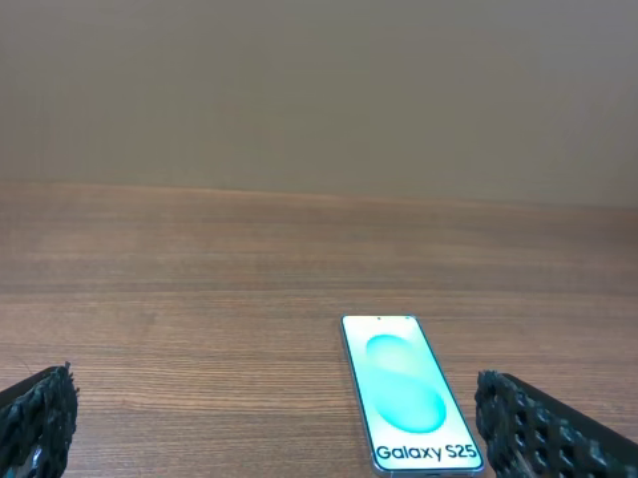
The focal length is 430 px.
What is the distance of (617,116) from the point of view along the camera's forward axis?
631mm

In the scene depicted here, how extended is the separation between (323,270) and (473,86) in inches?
13.02

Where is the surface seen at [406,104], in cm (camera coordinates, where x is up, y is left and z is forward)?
(17.9, -11.4, 58.4)

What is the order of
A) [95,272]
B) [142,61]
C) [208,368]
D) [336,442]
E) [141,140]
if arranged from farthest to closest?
[141,140] > [142,61] > [95,272] > [208,368] > [336,442]

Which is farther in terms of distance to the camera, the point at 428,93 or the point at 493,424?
the point at 428,93

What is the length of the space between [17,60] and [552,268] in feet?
2.238

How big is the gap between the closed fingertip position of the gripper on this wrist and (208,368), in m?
0.248

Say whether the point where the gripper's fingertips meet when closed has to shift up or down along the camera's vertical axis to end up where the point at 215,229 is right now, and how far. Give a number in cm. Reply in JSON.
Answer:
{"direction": "up", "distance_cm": 4.6}

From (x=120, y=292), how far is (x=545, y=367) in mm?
377

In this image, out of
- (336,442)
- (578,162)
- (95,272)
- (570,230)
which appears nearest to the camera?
(336,442)

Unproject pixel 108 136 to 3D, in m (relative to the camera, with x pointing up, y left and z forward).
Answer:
(0.138, 0.282, 0.555)

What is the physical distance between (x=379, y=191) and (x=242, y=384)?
403 millimetres

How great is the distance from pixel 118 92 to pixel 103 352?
356 millimetres

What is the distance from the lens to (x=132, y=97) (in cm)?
53.4

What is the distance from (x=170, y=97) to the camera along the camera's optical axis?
1.773 ft

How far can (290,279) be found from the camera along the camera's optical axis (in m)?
0.438

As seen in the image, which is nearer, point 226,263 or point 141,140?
point 226,263

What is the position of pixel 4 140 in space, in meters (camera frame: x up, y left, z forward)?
(0.132, 0.419, 0.539)

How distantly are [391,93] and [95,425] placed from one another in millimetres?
499

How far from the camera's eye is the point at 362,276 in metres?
0.457

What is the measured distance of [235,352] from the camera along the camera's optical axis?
34.1 cm

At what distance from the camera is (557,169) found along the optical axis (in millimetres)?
662

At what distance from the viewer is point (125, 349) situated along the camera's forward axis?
32.8 cm

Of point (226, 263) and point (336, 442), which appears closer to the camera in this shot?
point (336, 442)

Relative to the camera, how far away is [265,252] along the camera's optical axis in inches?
18.91

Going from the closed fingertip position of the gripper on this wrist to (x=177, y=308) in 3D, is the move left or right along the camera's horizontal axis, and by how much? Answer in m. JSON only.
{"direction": "left", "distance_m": 0.119}

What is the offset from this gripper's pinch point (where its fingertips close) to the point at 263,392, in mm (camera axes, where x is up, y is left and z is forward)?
(-77, 32, 215)
